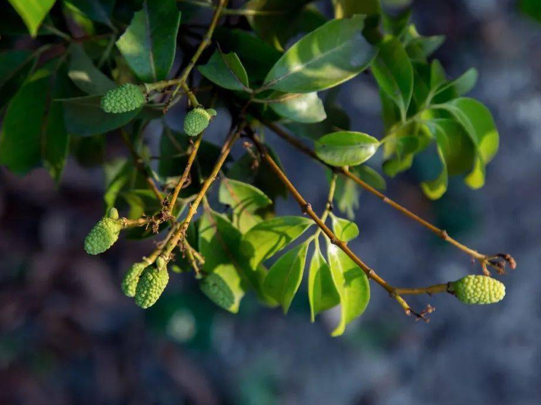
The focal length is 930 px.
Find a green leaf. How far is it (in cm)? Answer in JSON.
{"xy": [35, 125], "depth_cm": 55.2}
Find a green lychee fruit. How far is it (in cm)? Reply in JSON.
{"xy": [478, 289], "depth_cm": 46.2}
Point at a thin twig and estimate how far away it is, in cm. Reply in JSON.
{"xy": [441, 233], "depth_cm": 48.9}
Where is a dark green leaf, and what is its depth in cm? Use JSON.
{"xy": [323, 58], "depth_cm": 47.9}
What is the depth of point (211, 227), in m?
0.52
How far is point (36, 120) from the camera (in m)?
0.55
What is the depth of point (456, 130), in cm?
53.0
